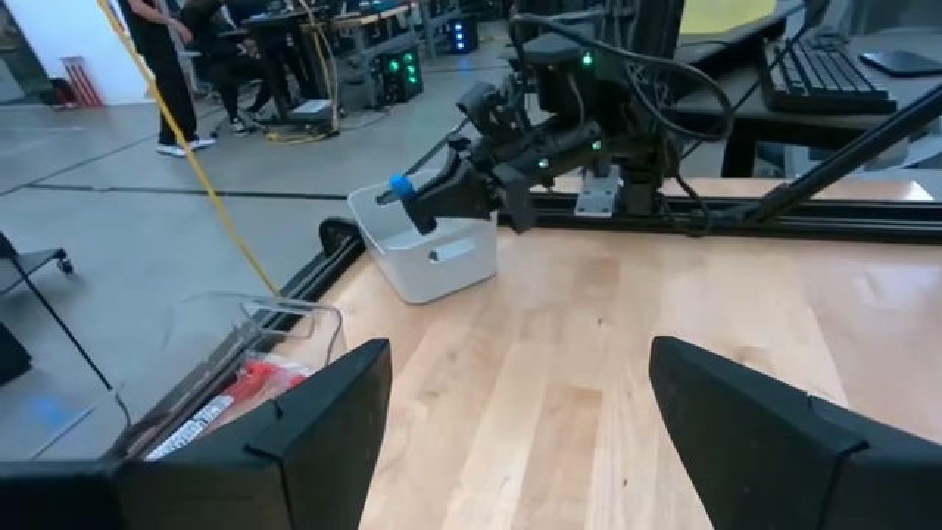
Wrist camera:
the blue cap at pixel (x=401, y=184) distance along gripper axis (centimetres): 36.8
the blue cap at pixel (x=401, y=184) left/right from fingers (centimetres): left: 8.3
